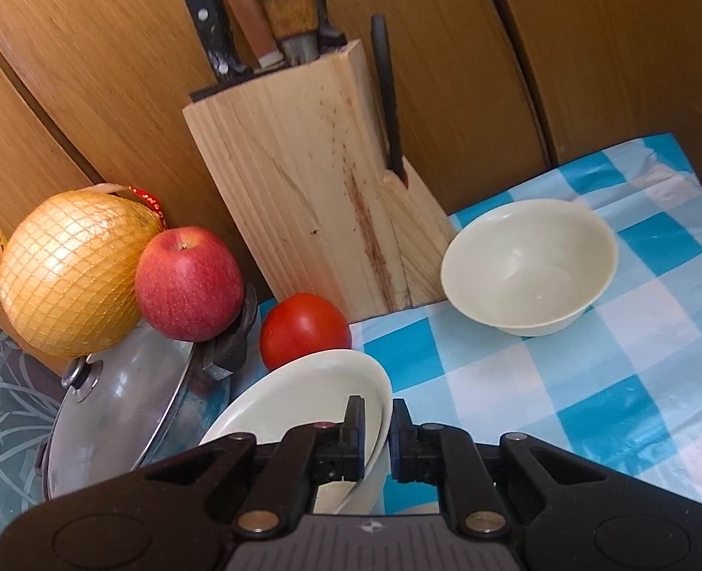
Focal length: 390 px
Input: need distance the surface at (691,426) to the surface at (579,126)
Output: Approximately 282 mm.
Input: depth of the surface at (385,404)
Output: Approximately 130 mm.
Input: Please compare the surface at (68,470) and the surface at (579,126) and say which is nearer to the camera.
Output: The surface at (68,470).
Input: Checking: how far is the surface at (603,444) from my camera right now?
Output: Approximately 161 mm.
Input: From this vantage point, how far off is the surface at (691,426)?
Output: Approximately 135 mm.
Input: The surface at (640,205) is it farther from camera than the surface at (593,542)?
Output: Yes.
